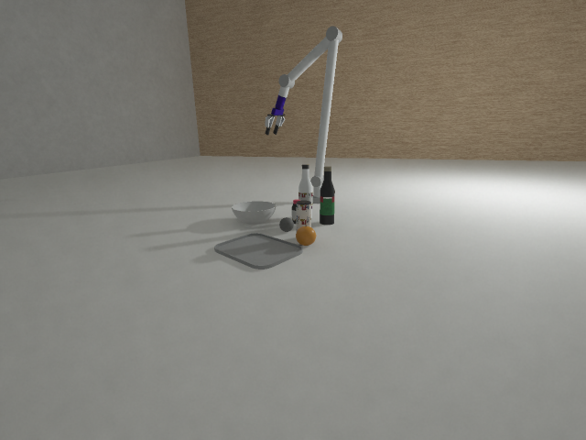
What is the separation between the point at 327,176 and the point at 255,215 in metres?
0.325

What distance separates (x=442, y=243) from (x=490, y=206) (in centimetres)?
67.5

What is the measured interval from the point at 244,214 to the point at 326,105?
0.683m

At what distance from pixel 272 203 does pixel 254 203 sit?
0.306 feet

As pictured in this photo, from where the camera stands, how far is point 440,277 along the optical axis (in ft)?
2.533

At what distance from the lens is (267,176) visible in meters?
2.617

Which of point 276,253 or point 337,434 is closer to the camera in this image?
point 337,434

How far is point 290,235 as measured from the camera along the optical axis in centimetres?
110.8

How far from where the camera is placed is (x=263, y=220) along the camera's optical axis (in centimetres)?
122.8

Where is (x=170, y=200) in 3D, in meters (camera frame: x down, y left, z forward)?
(-0.113, 0.703, 1.729)

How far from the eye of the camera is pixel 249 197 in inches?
69.64

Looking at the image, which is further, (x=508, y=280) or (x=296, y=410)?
(x=508, y=280)

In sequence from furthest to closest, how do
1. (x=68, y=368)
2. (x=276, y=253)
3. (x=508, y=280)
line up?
(x=276, y=253)
(x=508, y=280)
(x=68, y=368)

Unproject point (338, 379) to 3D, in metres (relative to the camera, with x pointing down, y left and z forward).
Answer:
(0.243, -0.069, 0.457)

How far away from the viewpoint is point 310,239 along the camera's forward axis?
973 mm

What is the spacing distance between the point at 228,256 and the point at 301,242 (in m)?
0.237

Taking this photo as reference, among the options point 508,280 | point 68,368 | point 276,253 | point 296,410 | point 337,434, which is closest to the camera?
point 337,434

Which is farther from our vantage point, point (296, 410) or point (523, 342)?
point (523, 342)

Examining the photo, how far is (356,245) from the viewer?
999 mm

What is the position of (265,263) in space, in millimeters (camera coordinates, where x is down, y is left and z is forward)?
(125, 78, 863)

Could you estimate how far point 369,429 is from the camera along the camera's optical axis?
0.381 meters

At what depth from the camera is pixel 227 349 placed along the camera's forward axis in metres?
0.525

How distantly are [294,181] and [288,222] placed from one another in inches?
48.19
